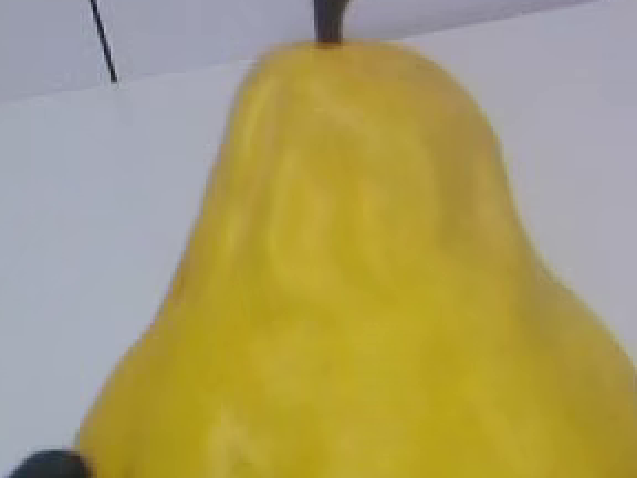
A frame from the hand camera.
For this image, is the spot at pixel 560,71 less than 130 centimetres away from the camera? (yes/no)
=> yes
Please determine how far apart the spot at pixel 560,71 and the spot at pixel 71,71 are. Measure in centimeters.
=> Straight line: 38 centimetres.
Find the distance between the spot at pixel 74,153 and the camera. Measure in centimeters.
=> Somewhere near 72 centimetres.
